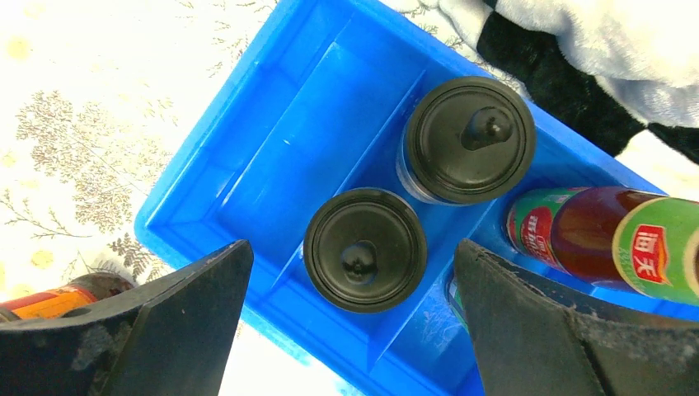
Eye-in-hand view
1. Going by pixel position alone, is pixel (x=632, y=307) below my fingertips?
Yes.
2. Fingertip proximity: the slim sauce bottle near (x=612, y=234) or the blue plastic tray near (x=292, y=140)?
The slim sauce bottle.
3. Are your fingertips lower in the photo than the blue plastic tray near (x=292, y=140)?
Yes.
